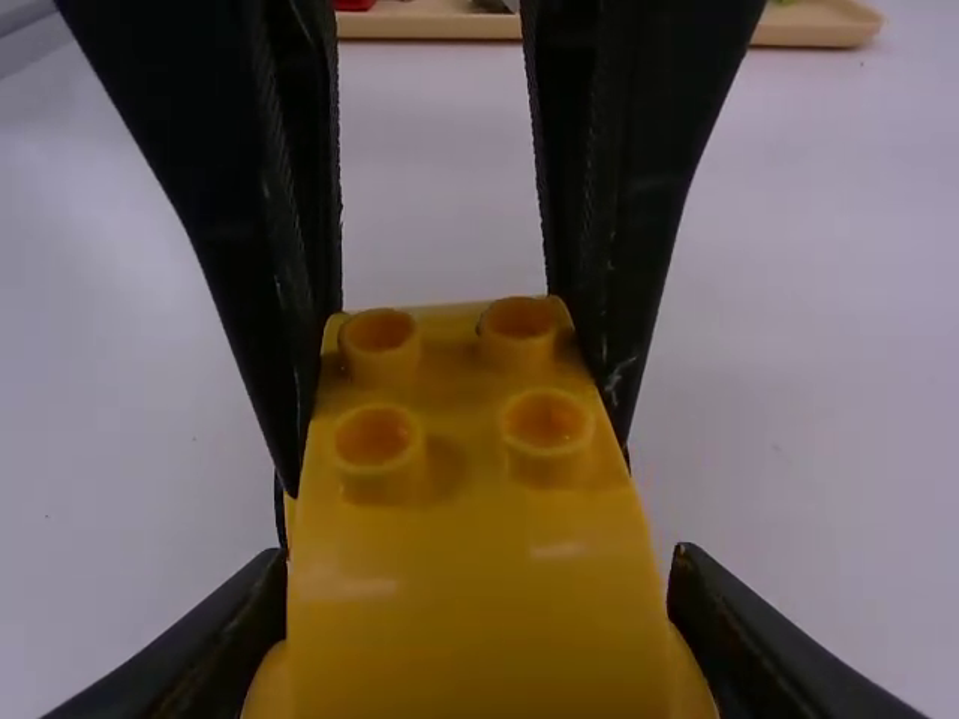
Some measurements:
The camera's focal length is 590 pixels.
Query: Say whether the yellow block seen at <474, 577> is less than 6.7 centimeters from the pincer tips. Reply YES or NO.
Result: YES.
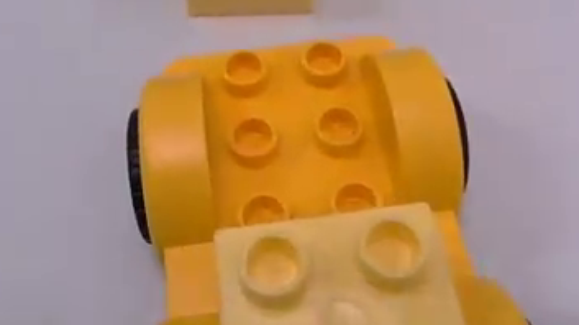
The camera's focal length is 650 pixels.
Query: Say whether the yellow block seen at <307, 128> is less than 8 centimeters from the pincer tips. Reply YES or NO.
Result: YES.
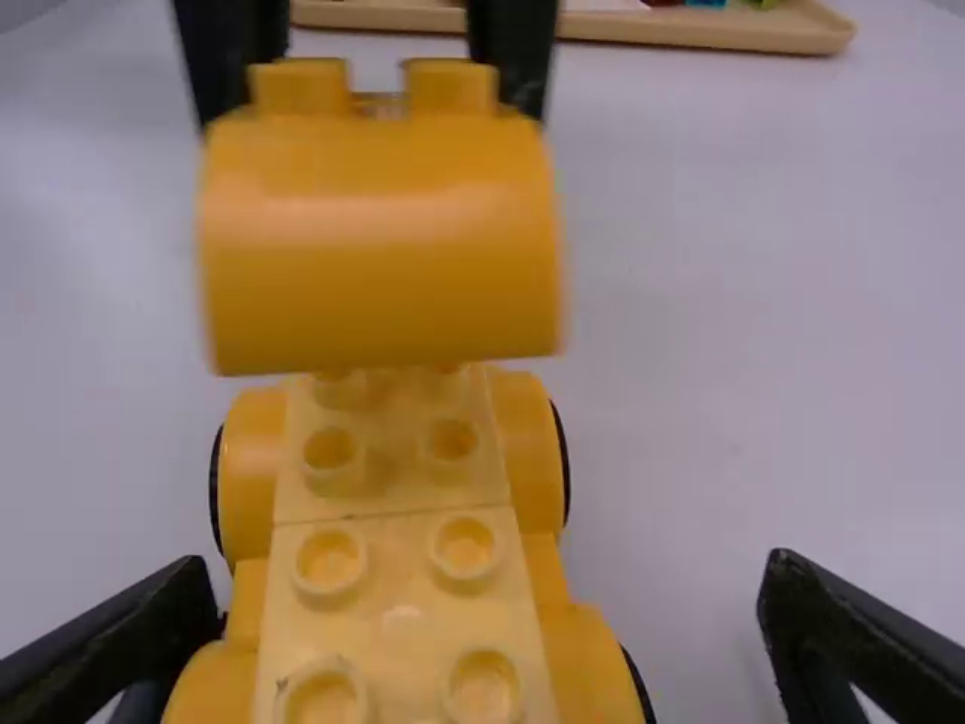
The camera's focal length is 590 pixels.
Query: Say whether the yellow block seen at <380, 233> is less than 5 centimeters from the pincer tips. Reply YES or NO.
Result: NO.
